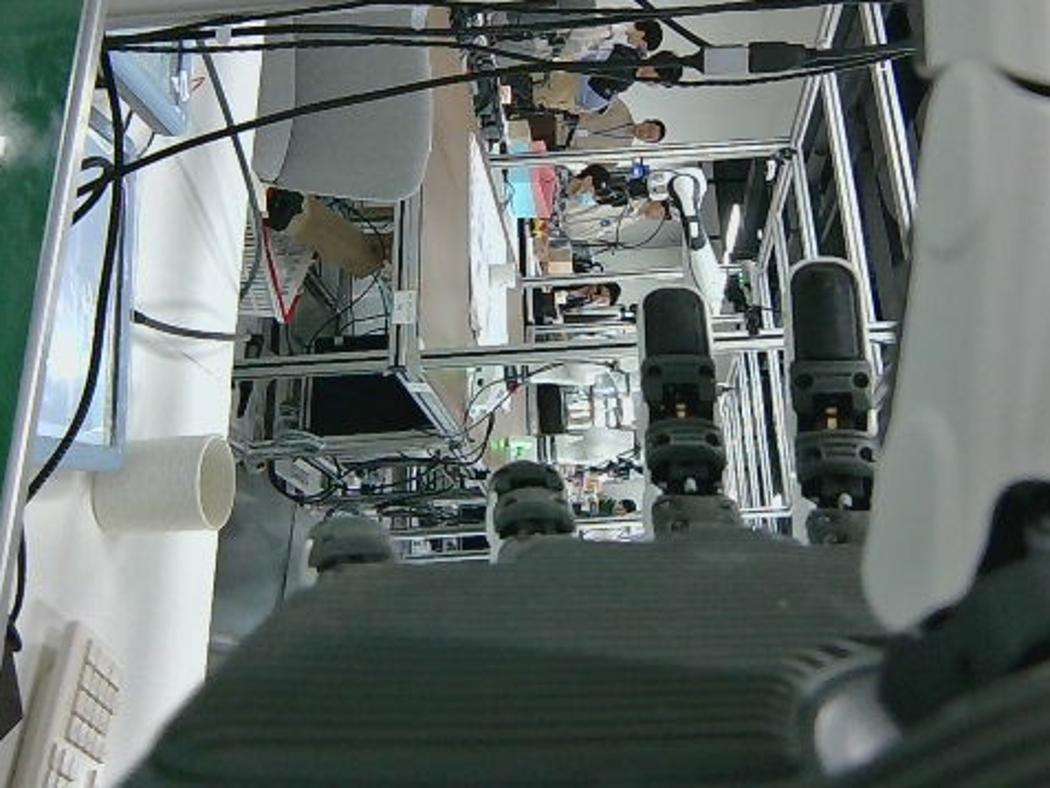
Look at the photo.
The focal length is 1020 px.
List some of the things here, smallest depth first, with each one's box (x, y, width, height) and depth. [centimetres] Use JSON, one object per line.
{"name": "white keyboard", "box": [11, 623, 110, 165], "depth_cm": 74.4}
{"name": "white paper roll", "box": [90, 436, 146, 97], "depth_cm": 84.9}

